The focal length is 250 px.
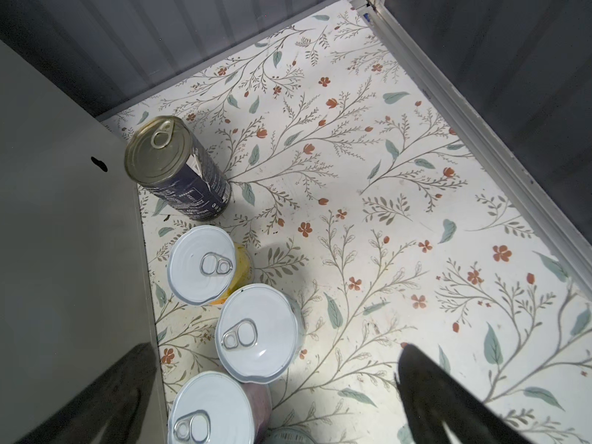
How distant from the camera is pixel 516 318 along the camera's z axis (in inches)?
9.84

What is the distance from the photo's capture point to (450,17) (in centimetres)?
34.4

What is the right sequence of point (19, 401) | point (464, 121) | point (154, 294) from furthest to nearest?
point (464, 121), point (154, 294), point (19, 401)

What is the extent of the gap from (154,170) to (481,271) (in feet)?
1.103

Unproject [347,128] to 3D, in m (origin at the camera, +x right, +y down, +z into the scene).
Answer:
(0.067, -0.118, 0.338)

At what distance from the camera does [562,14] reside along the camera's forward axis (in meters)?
0.241

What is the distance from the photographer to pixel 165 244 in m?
0.321

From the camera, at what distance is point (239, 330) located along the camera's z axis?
219 millimetres

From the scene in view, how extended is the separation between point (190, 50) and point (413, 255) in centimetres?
47.2

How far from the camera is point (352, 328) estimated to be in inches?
10.38

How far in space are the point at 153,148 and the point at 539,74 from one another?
1.320 ft

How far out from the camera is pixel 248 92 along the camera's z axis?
0.383 m

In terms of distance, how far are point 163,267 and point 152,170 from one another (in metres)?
0.134

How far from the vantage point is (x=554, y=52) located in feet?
0.846

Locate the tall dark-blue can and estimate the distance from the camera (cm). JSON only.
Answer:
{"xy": [176, 168], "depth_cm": 22.7}

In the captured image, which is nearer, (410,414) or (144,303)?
(410,414)

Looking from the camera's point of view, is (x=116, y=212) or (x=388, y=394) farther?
(x=116, y=212)

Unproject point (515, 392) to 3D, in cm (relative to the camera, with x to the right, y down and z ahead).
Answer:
(18.7, 13.6, 23.4)
